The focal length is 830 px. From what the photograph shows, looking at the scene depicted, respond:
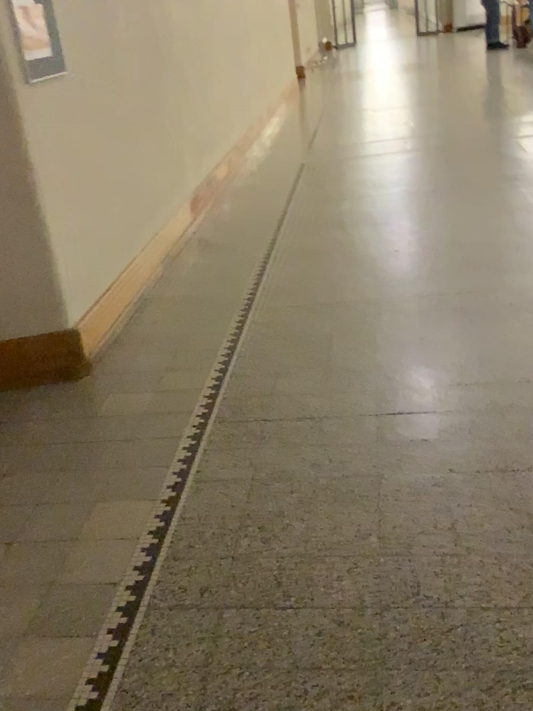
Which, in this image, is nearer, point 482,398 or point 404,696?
point 404,696

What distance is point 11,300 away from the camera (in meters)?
3.50

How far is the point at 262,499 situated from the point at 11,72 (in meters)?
1.94

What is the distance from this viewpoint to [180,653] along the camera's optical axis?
1.99m

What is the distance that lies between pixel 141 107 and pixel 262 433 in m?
2.73

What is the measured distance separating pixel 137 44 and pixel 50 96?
1473 mm

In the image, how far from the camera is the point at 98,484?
2.75 meters

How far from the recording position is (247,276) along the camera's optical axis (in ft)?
15.0

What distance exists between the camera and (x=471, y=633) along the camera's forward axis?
1935 mm

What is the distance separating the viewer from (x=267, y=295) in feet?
13.9

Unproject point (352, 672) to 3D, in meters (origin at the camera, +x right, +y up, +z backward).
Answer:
(0.19, -0.70, -1.87)

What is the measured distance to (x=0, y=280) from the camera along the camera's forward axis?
3.45m

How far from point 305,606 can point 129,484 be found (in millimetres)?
865

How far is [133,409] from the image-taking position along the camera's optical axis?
3242mm

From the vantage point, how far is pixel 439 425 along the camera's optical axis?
2.83 metres

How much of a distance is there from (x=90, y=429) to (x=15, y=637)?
43.9 inches

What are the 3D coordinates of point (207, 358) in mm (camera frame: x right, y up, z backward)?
(-256, -14, -3615)

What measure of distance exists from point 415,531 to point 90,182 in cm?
253

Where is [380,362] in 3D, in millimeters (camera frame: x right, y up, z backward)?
(454, -28, -3344)
